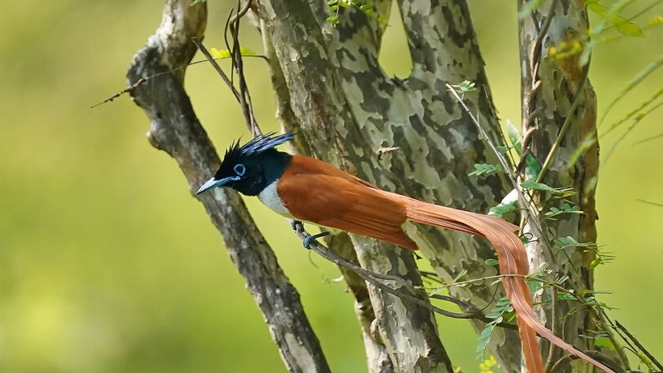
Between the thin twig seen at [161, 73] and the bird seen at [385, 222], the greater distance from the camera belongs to the thin twig.
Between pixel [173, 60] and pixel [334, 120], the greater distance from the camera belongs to pixel [173, 60].
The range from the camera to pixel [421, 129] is 80.3 centimeters.
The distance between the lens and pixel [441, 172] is 79.9 centimeters.
